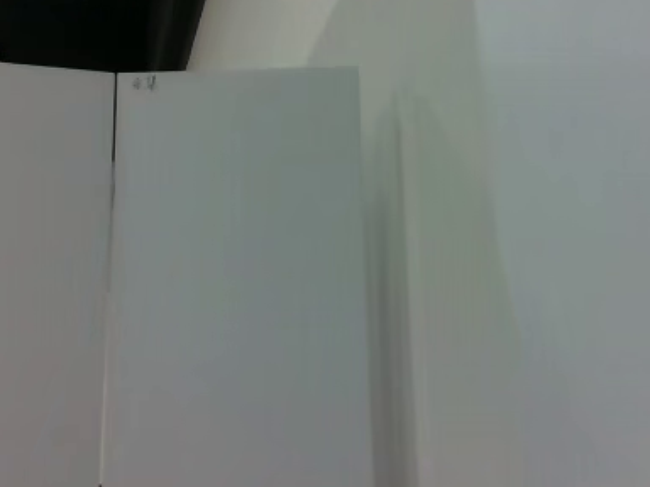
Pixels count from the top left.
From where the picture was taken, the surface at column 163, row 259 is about 1.48 m away.
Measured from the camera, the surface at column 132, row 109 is 1.55 m away.
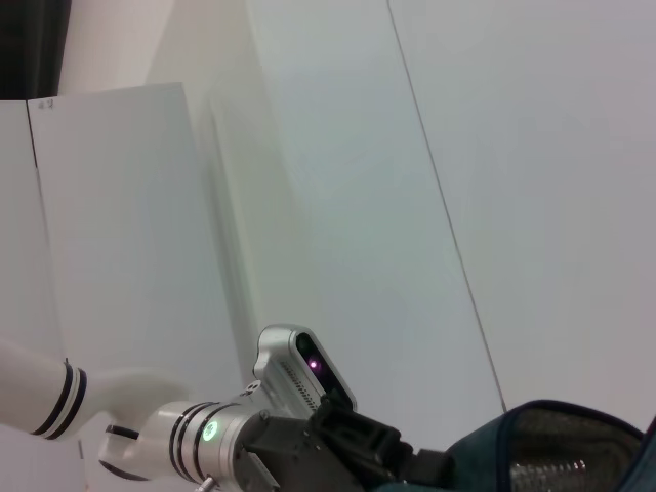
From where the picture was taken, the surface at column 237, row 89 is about 1.22 m away.
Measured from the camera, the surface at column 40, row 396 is 0.44 m away.
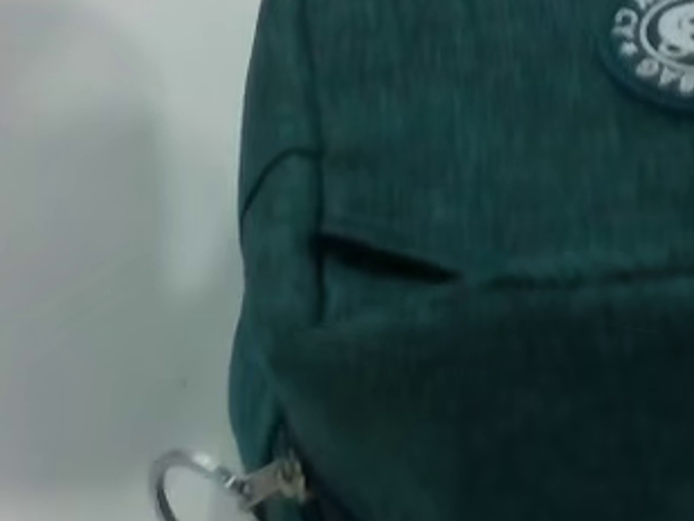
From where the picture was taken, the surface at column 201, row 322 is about 0.35 m away.
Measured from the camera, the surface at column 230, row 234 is 0.37 m away.
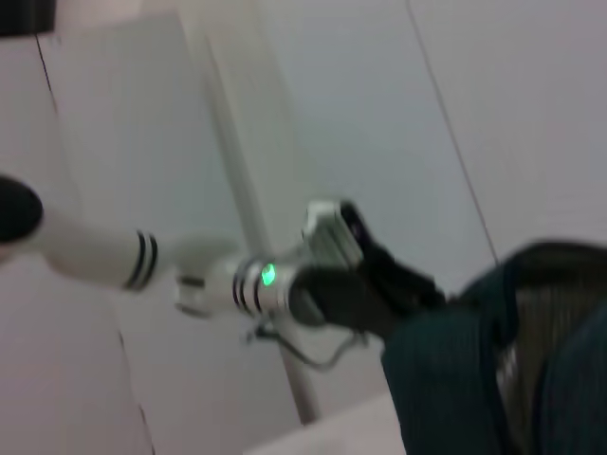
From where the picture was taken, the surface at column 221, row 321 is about 1.50 m away.
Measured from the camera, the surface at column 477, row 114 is 0.72 m away.
